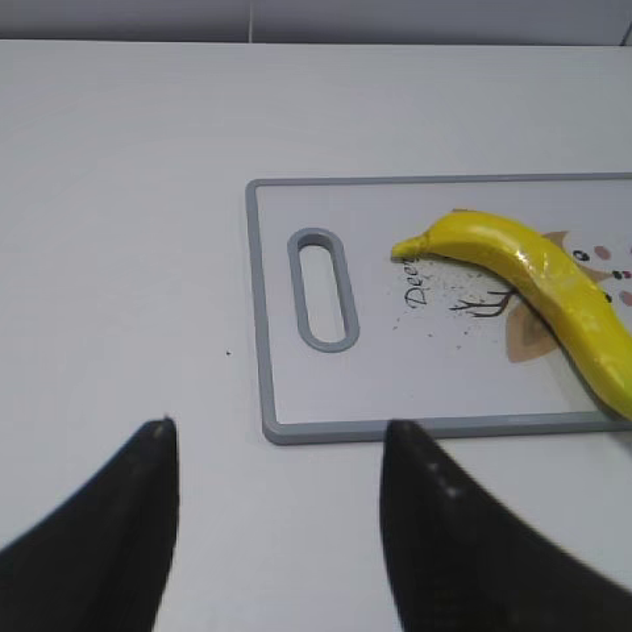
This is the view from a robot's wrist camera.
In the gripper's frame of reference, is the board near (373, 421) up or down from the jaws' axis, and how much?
13 cm down
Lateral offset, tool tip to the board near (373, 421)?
6 cm to the right
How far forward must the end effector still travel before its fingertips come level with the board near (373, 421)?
23 cm
